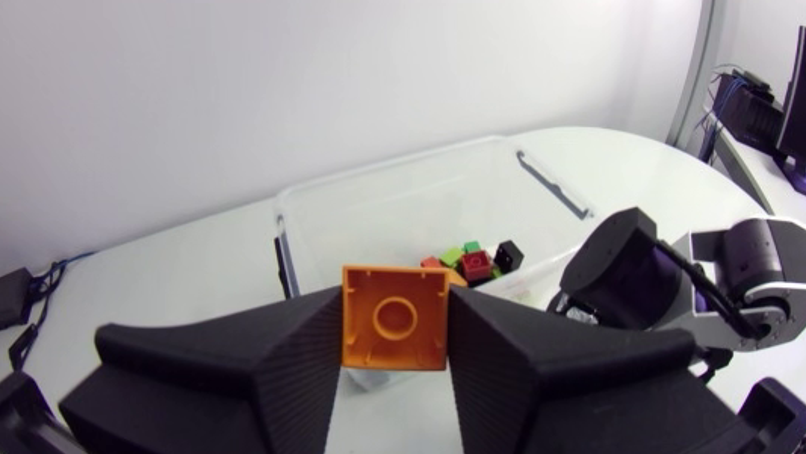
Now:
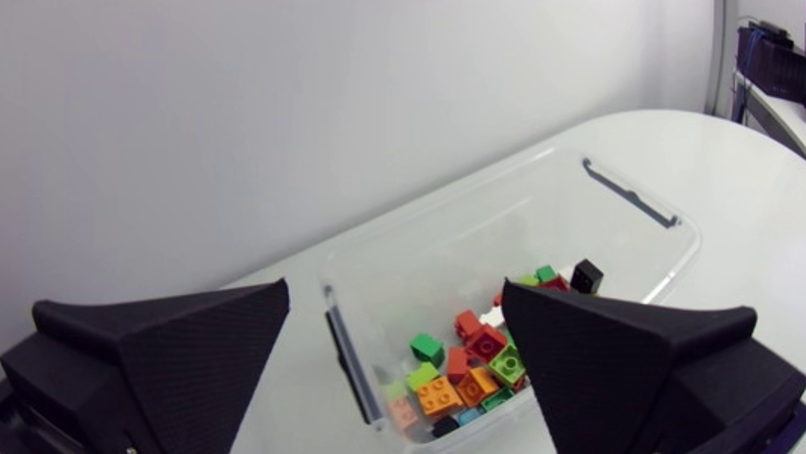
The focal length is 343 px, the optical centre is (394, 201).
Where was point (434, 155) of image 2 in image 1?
[396, 132]
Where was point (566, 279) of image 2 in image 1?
[490, 254]
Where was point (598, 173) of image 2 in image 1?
[529, 164]
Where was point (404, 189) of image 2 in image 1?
[363, 159]
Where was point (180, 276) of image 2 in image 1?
[149, 208]
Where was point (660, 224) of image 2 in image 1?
[574, 215]
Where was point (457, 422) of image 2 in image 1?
hidden
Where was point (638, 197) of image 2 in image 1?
[561, 190]
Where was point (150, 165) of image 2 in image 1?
[141, 101]
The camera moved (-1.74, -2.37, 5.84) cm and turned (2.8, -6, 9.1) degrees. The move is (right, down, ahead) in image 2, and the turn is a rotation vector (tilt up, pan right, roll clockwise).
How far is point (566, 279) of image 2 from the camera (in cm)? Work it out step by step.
Same point in image 1: (490, 254)
Lens distortion: too large to triangulate
Depth by eye: about 36.7 cm
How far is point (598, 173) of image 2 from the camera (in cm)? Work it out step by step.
Same point in image 1: (529, 164)
Lens distortion: too large to triangulate
Depth by eye: about 29.7 cm
